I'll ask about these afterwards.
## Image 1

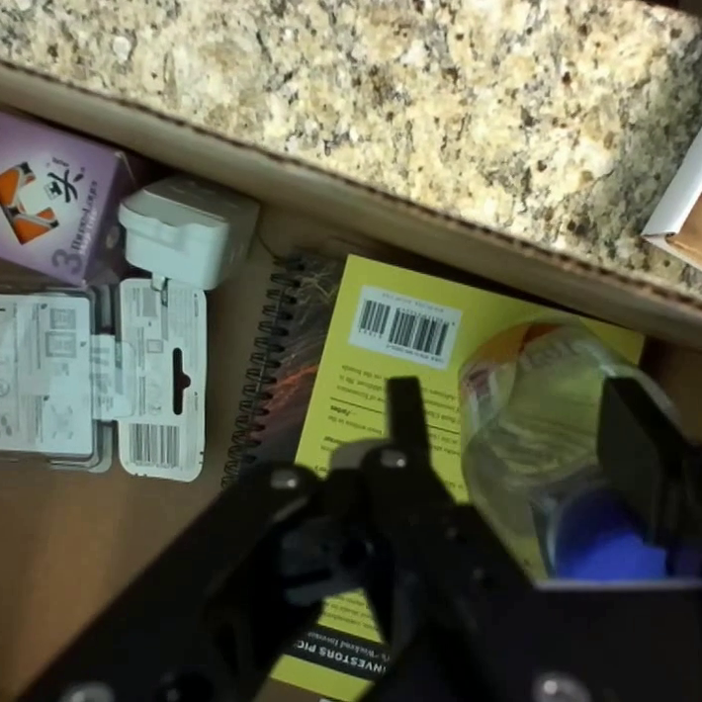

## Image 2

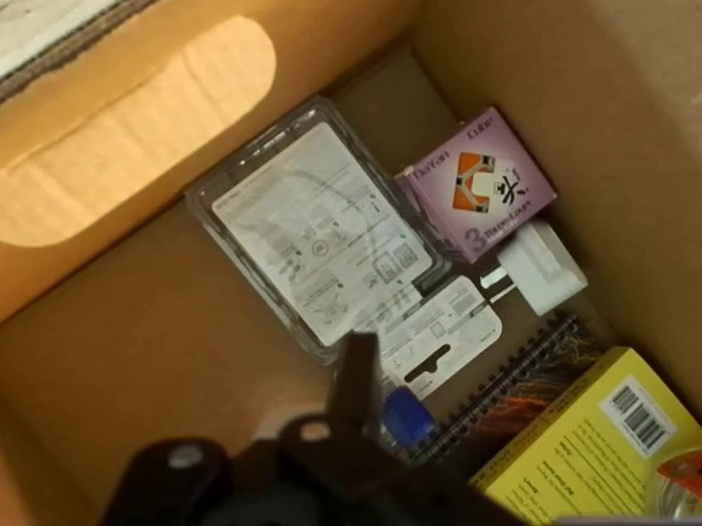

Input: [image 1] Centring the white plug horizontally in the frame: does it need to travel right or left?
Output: Right
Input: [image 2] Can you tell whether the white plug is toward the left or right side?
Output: Right
